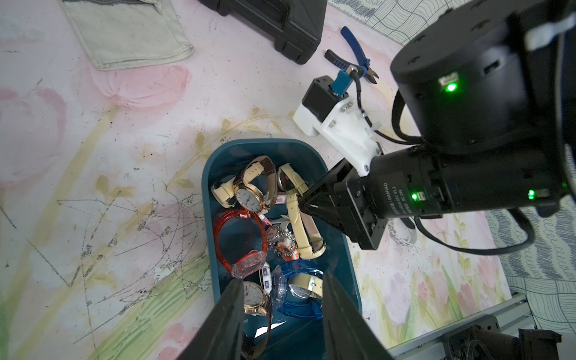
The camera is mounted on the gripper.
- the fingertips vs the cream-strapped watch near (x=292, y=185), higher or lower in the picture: Lower.
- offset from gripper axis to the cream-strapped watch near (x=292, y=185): Right by 1.3 cm and down by 5.4 cm.
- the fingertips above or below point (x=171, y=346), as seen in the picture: Above.
